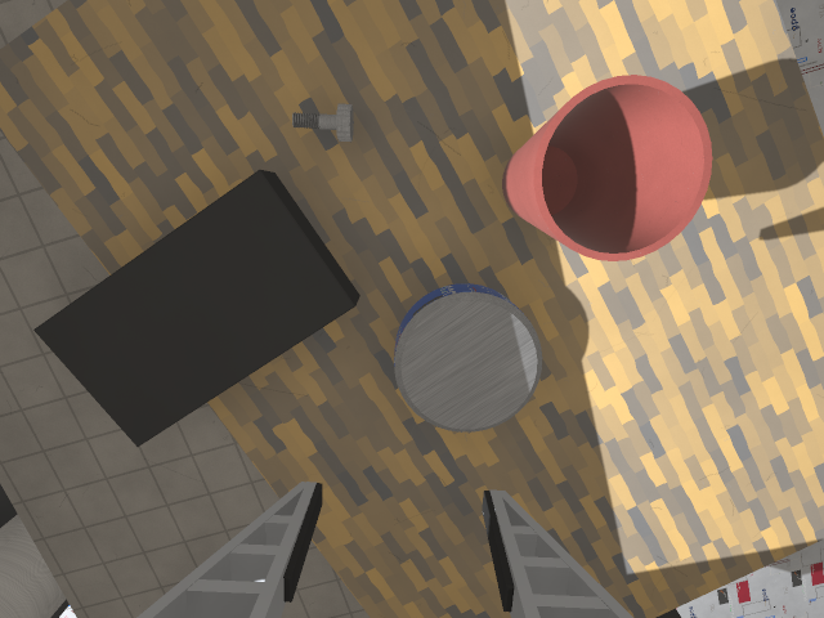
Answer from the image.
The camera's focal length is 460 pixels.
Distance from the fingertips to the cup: 193 mm.
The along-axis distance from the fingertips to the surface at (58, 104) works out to 179 mm.
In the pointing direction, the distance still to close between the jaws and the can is 151 mm.
